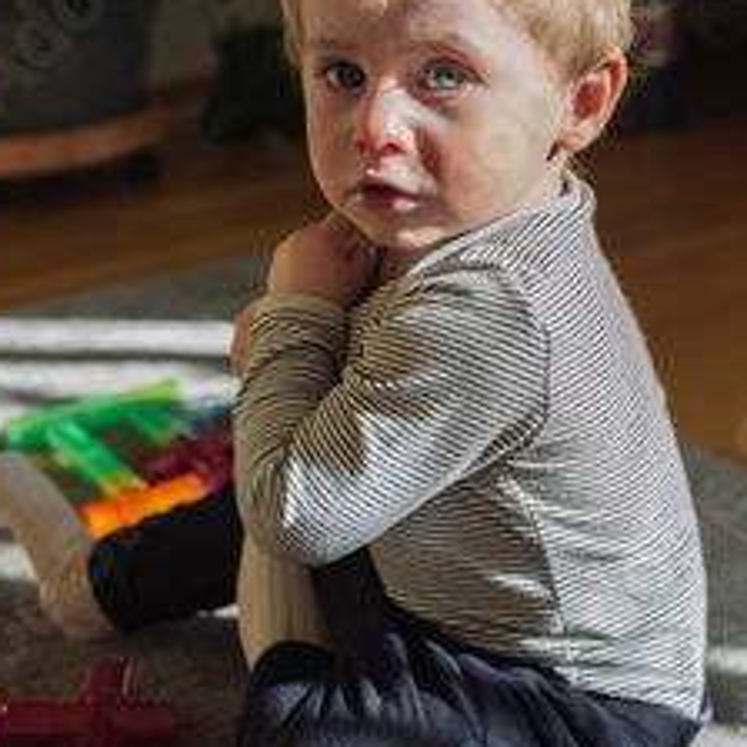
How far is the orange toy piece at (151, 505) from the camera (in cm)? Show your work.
Endpoints: (87, 525), (201, 478)
Physical span ≈ 10.3 cm
Span in pixels = √((201 − 87)² + (525 − 478)²) = 123 px
Focal length ≈ 1520 px
Depth = focal length × physical span ÷ span in pixels = 1520 × 10.3 ÷ 123 = 127.3 cm
